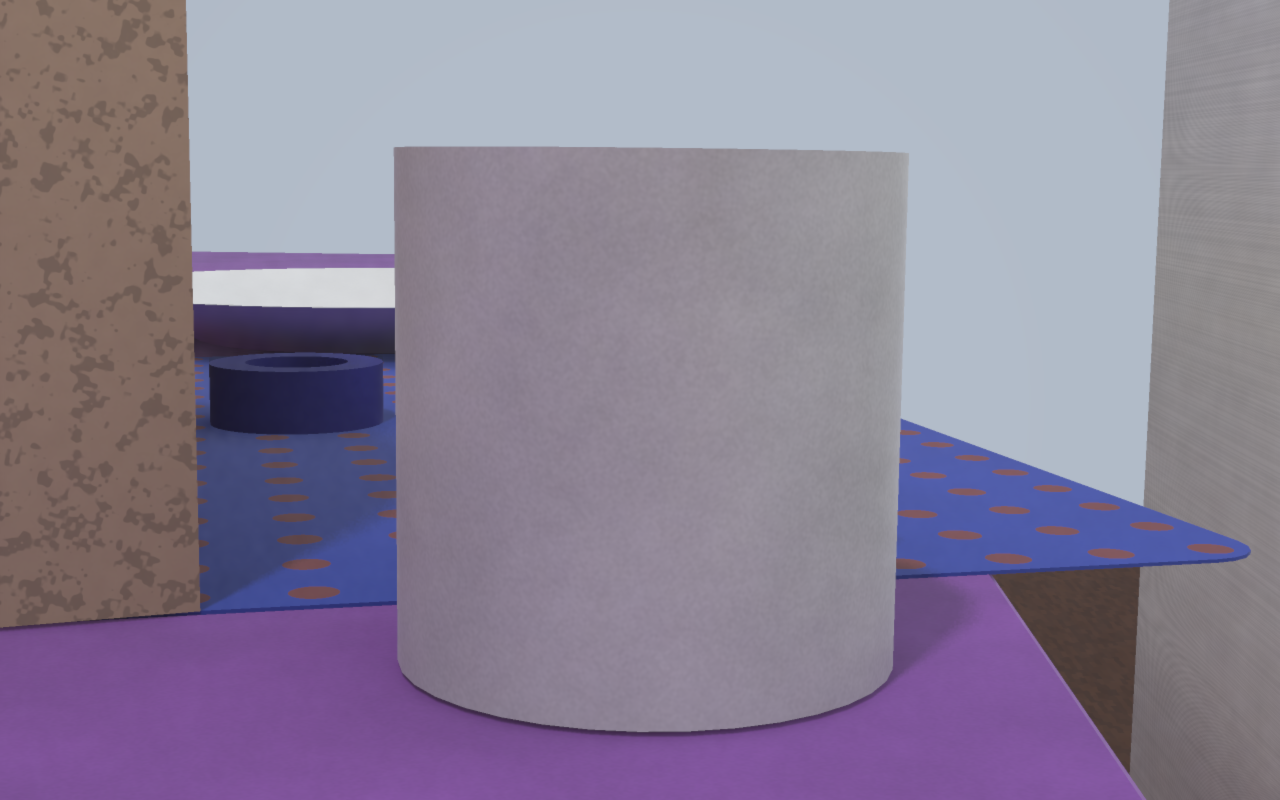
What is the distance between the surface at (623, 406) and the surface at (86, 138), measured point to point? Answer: 11.6 cm.
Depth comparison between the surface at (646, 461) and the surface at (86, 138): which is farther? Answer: The surface at (86, 138).
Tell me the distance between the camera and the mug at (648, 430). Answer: 24.2 cm.
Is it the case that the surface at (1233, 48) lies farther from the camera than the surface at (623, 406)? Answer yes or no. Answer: Yes.
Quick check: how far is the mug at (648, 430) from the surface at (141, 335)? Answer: 10.8 cm.
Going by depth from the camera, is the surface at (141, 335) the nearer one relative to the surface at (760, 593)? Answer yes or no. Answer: No.
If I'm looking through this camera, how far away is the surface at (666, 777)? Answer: 23.2 cm.
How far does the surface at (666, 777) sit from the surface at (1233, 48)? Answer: 125.4 cm.
